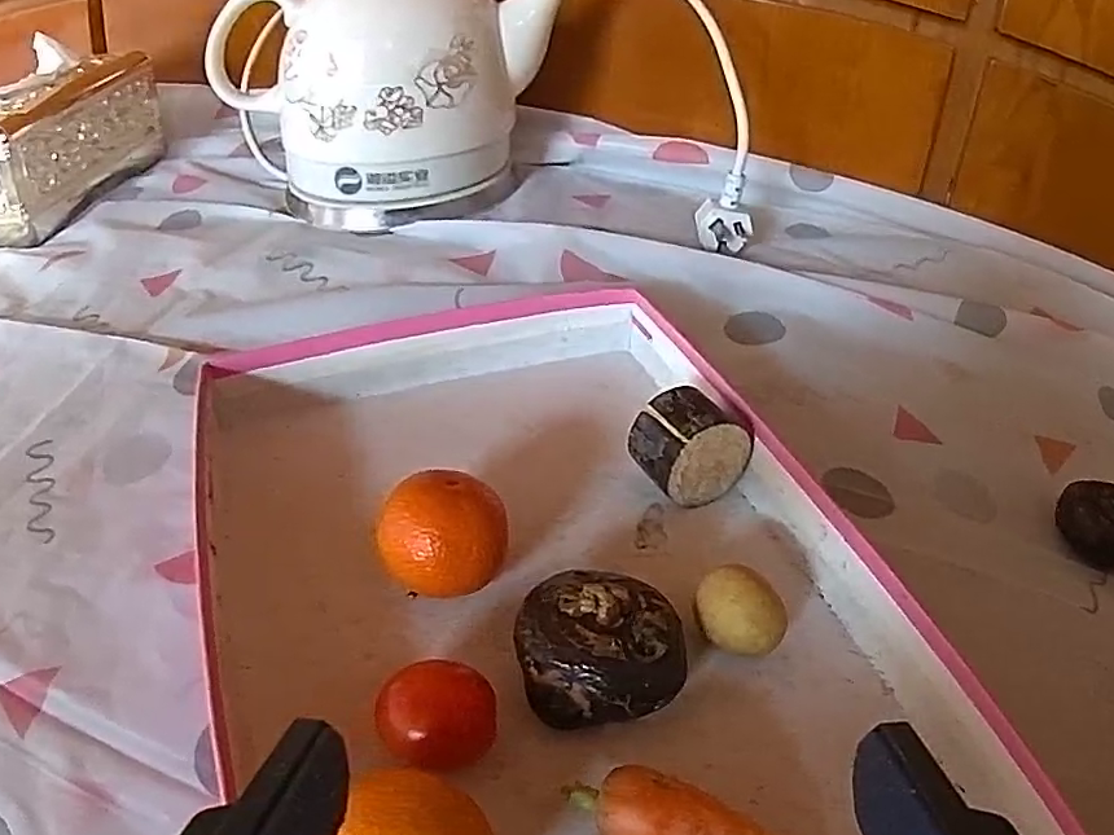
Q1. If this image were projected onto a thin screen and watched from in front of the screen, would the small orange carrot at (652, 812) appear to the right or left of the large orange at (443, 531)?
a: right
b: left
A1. a

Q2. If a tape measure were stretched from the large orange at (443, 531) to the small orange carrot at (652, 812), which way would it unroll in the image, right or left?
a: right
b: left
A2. a

